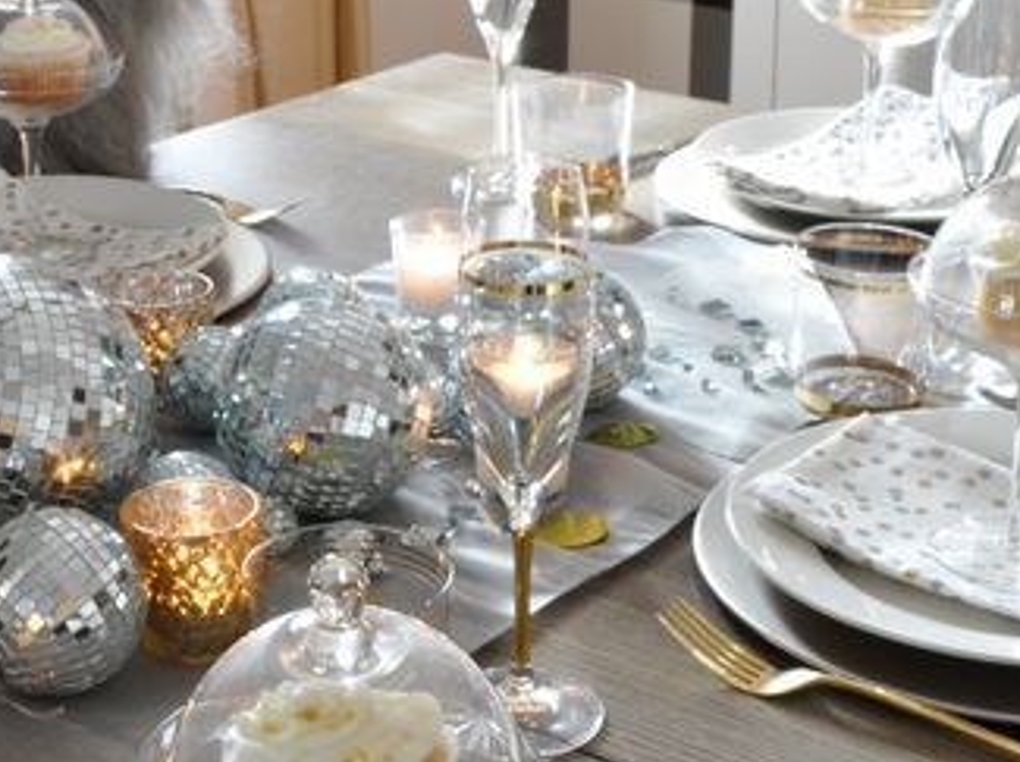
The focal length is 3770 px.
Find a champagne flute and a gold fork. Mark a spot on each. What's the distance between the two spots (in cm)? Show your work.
Champagne flute: at (525, 440), depth ≈ 146.5 cm
Gold fork: at (886, 697), depth ≈ 151.1 cm
Offset in the image plane ≈ 18.1 cm
Depth offset = 151.1 - 146.5 = 4.6 cm
Distance = √(offset in the image plane² + depth offset²) = √(18.1² + 4.6²) = 18.7 cm
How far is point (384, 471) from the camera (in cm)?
167.6
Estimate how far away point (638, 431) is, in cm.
179.2
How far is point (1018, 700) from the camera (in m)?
1.512
